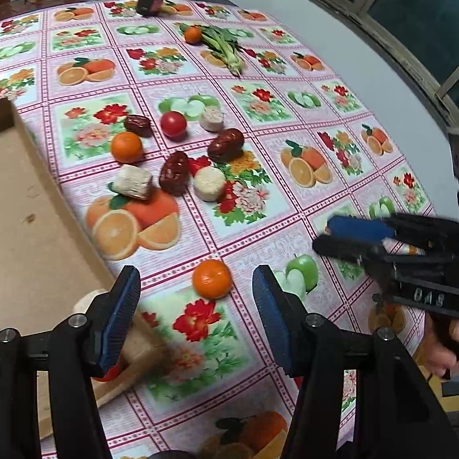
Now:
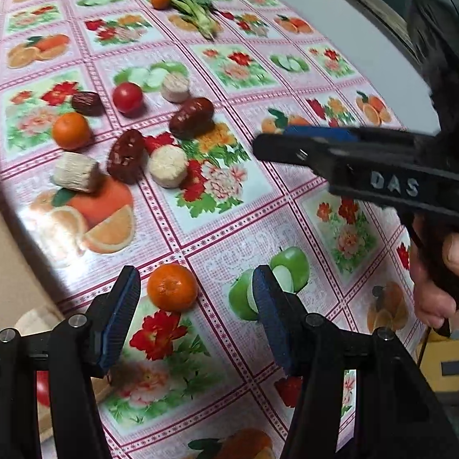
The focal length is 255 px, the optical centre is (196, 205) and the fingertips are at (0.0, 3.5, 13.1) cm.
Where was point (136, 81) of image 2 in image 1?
[178, 110]
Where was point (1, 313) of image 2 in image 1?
[55, 297]
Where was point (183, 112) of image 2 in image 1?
[220, 140]
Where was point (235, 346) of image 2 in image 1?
[258, 333]
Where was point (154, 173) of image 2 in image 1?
[198, 188]
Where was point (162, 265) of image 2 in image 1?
[202, 261]
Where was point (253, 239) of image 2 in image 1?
[273, 246]
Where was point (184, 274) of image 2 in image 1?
[220, 270]
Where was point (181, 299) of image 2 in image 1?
[217, 290]
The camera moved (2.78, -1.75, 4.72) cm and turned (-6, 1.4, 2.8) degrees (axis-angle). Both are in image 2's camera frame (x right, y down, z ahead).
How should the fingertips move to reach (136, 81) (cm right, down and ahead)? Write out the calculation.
Same point in image 1: (178, 110)
Lens distortion: too large to triangulate
Estimated depth ≈ 25.1 cm
Right of the camera ≈ -6.6 cm
Down from the camera ≈ -13.7 cm
Offset = (right, down, depth) − fingertips = (-6.6, -13.7, 25.1) − (0.0, 3.5, 13.1) = (-6.6, -17.2, 12.0) cm
Between the fingers? no
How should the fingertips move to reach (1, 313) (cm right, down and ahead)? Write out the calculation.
Same point in image 1: (55, 297)
Lens distortion: too large to triangulate
Estimated depth ≈ 13.4 cm
Right of the camera ≈ -14.3 cm
Down from the camera ≈ 8.0 cm
Offset = (right, down, depth) − fingertips = (-14.3, 8.0, 13.4) − (0.0, 3.5, 13.1) = (-14.3, 4.5, 0.3) cm
Between the fingers? no
